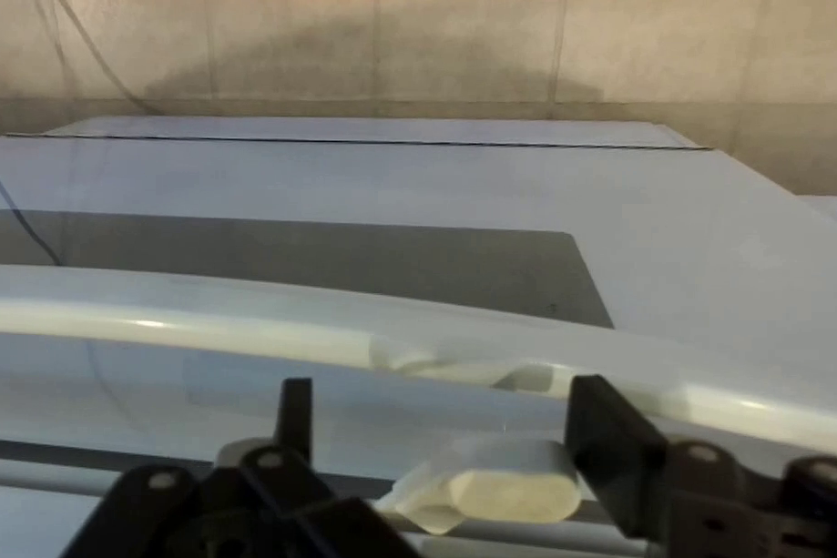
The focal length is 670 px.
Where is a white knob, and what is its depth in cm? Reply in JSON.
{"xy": [515, 498], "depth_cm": 16.1}
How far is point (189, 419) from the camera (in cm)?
24.8
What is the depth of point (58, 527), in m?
0.19
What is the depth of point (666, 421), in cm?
20.1
